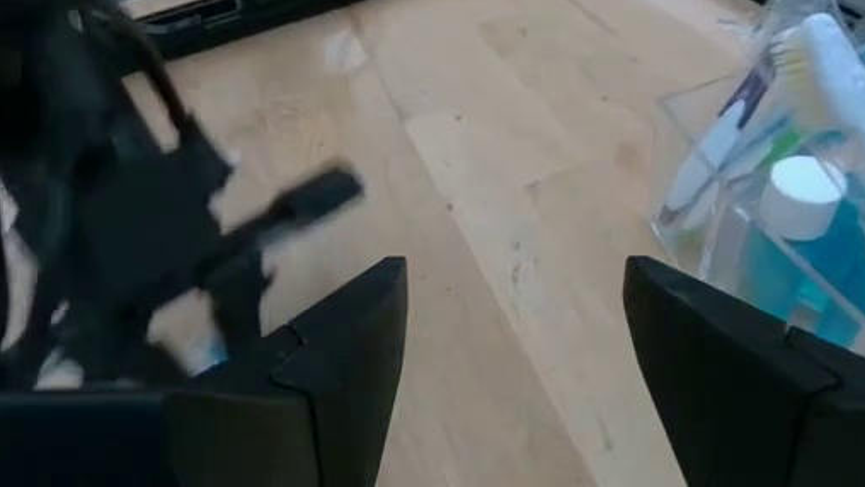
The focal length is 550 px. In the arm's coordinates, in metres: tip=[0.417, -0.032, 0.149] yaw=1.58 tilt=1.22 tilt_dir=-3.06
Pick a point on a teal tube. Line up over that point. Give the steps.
Teal tube: at (836, 257)
Where the gripper would land: below the picture
Offset right in the picture ≈ 0.103 m
Offset up in the picture ≈ 0.051 m
Picture right, in the arm's axes = (cos(yaw), sin(yaw)) = (cos(1.58), sin(1.58)) = (-0.009, 1.000)
Picture up, in the arm's axes = (-sin(yaw), cos(yaw)) = (-1.000, -0.009)
Move = offset right · picture right + offset up · picture up = 0.103 · (-0.009, 1.000) + 0.051 · (-1.000, -0.009) = (-0.052, 0.103) m
New position = tip + move = (0.417, -0.032) + (-0.052, 0.103) = (0.365, 0.071) m
Length of the move = √((-0.052)² + 0.103²) = 0.115 m
Lined up before moving (within 0.02 m)? 0.115 ≥ 0.02, so no
